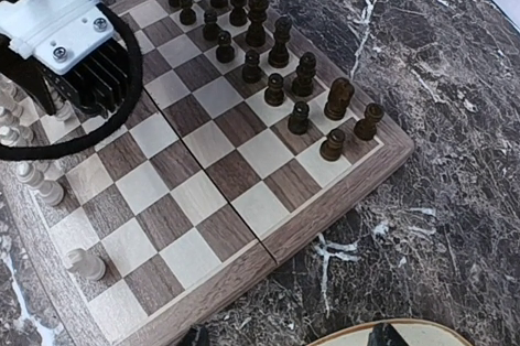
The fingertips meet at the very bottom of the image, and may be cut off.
With respect to the gripper tips, the lateral displacement of the board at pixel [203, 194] is 6 cm to the left.
The fingertips would draw level with the board after a forward move of 15 cm.
The left/right gap between the gripper fingers and the cream-white pawn at pixel [7, 119] measures 21 cm to the left.
Relative to the end effector, the white pawn at pixel [85, 265] falls on the left.
Ignoring sideways offset, the cream-white pawn at pixel [7, 119] is ahead of the fingertips along the approach axis by 15 cm.
To be level with the white pawn at pixel [85, 265], the gripper must still advance 9 cm.
